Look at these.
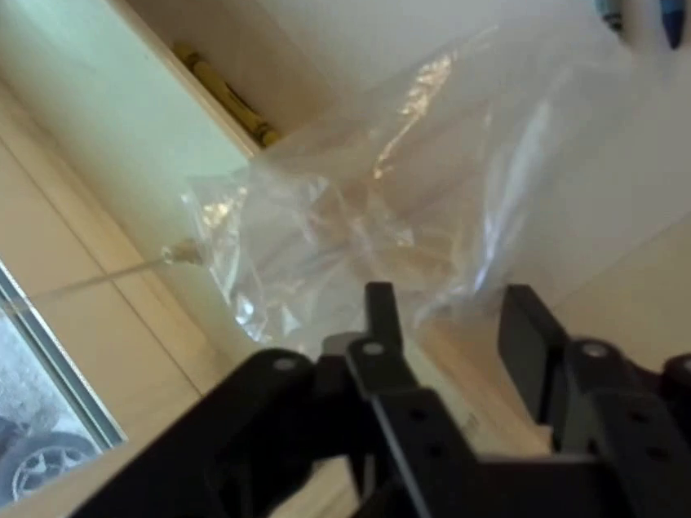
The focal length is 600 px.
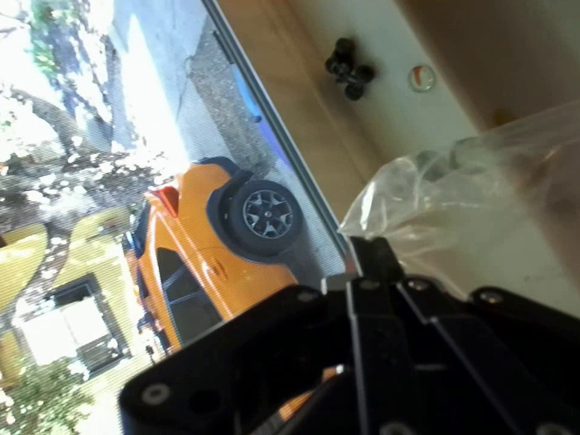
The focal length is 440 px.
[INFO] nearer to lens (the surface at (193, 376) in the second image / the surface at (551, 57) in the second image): the surface at (193, 376) in the second image
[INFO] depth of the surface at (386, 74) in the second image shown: 0.299 meters
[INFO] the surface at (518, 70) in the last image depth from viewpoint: 0.301 meters
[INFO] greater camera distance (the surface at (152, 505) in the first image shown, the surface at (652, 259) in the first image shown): the surface at (652, 259) in the first image shown
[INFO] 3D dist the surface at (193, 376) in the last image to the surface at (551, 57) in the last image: 0.298 meters
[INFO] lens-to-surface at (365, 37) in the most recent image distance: 0.302 meters
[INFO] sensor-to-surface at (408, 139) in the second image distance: 0.305 meters
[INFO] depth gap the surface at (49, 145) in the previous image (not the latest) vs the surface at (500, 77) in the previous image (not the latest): 0.047 meters
